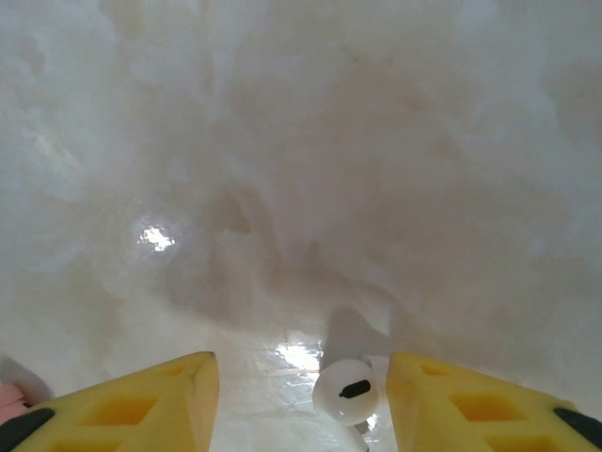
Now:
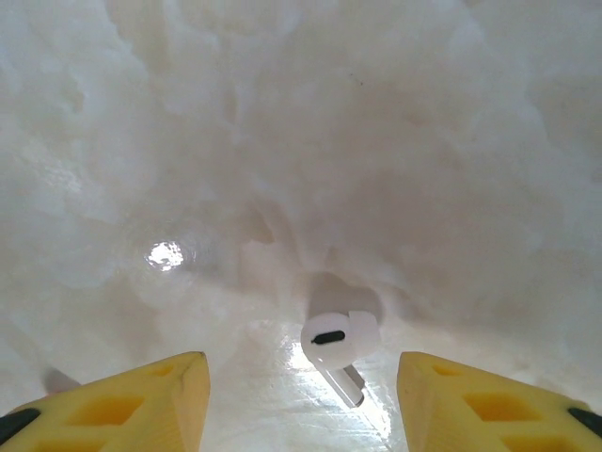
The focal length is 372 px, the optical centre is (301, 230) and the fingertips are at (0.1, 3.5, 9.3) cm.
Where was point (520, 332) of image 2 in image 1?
[515, 345]
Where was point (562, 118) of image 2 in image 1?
[579, 110]
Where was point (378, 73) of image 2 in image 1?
[374, 48]
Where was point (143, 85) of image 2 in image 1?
[111, 49]
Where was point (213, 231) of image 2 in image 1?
[184, 216]
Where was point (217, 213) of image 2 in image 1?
[190, 197]
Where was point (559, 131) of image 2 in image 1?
[573, 125]
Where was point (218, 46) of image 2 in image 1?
[196, 7]
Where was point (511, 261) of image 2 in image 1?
[510, 267]
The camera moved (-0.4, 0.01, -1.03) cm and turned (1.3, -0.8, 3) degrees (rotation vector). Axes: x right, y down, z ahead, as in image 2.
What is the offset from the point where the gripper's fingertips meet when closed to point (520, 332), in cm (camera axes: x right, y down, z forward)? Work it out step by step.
In image 1: (515, 345)
Lens distortion: small
With the camera's turn undone = (515, 345) rotated by (-1.3, 0.8, -3) degrees = (530, 344)
Disparity in y = 344 - 332 = 12 px
Pixels from centre = 344 - 230 = 114 px
Depth = (focal length * move down - pixels from centre * move ahead) / disparity = (372 * 0.01 - 114 * (-1.03)) / 12 = (3.72 - (-117.42)) / 12 = 121.14 / 12 = 10.1 cm
Right of the camera = (x - centre x) * depth / focal length = (520 - 301) * 10.1 / 372 = 5.9 cm
Down from the camera = (y - centre y) * depth / focal length = (332 - 230) * 10.1 / 372 = 2.8 cm
From the fingertips = (right, down, depth) - fingertips = (5.9, 2.8, 10.1) - (0.1, 3.5, 9.3) = (5.8, -0.7, 0.8) cm
Between the fingers? no
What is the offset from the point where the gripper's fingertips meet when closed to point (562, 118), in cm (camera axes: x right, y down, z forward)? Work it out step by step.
In image 1: (579, 110)
Lens distortion: small, but the shift is too small to rely on once the turn is undone
Estimated depth ~ 8.9 cm
Right of the camera = (x - centre x) * depth / focal length = (562 - 301) * 8.9 / 372 = 6.2 cm
Down from the camera = (y - centre y) * depth / focal length = (118 - 230) * 8.9 / 372 = -2.7 cm
From the fingertips = (right, down, depth) - fingertips = (6.2, -2.7, 8.9) - (0.1, 3.5, 9.3) = (6.1, -6.2, -0.4) cm
Between the fingers? no
